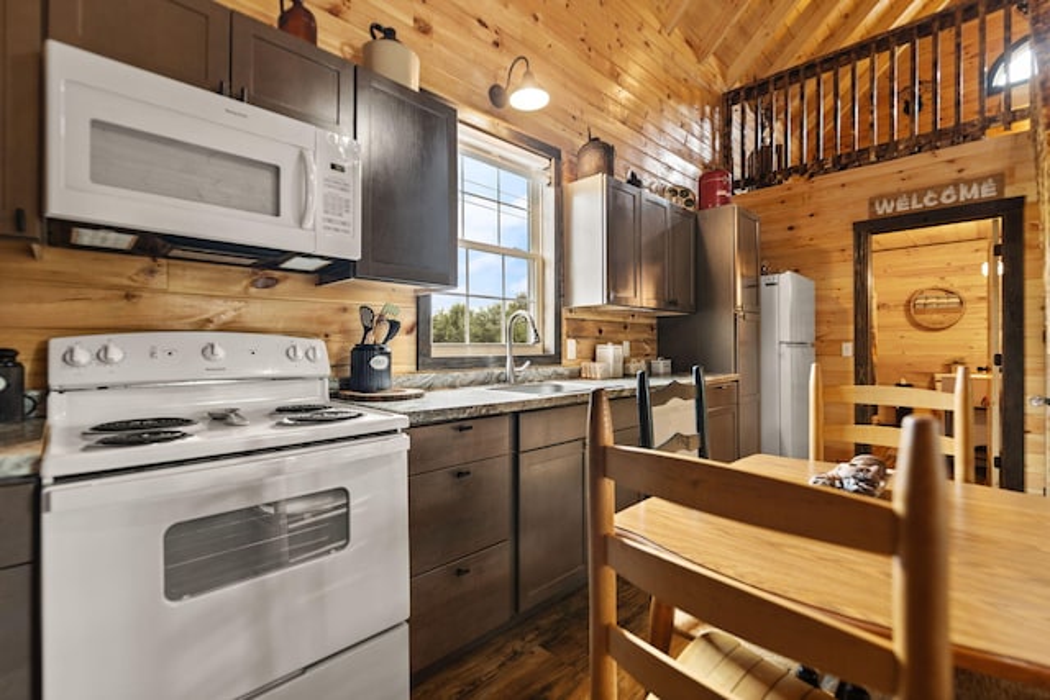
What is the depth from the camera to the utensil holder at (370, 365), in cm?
201.0
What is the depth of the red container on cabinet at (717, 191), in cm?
421.5
